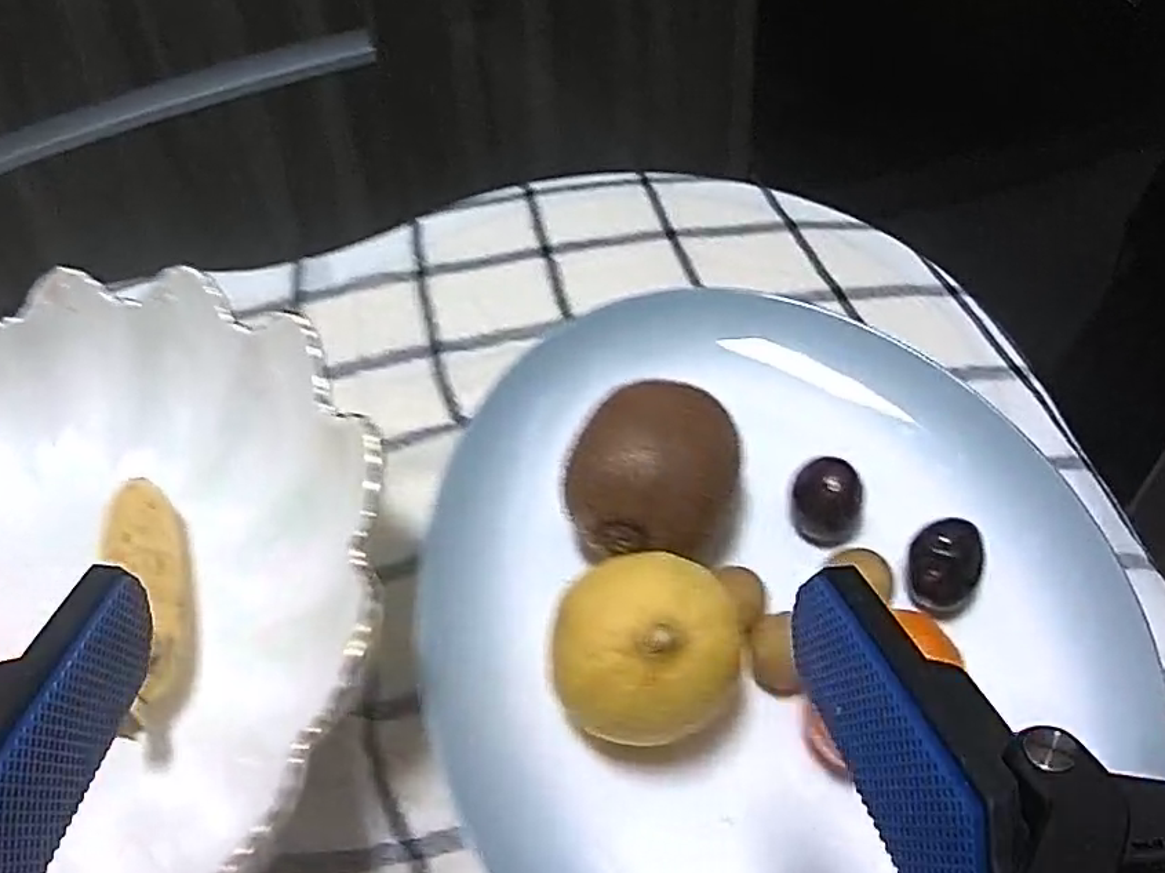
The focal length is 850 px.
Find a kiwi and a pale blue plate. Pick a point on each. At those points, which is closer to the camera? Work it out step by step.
Kiwi: at (655, 459), depth ≈ 25.4 cm
Pale blue plate: at (758, 866), depth ≈ 19.8 cm
Compare the depths: 19.8 < 25.4
Closer to the camera: pale blue plate
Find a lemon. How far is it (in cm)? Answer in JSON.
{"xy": [648, 653], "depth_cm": 19.5}
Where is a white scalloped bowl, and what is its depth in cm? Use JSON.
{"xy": [262, 356], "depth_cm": 30.7}
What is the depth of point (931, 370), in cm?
29.5
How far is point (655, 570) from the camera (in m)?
0.213
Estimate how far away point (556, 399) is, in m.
0.326
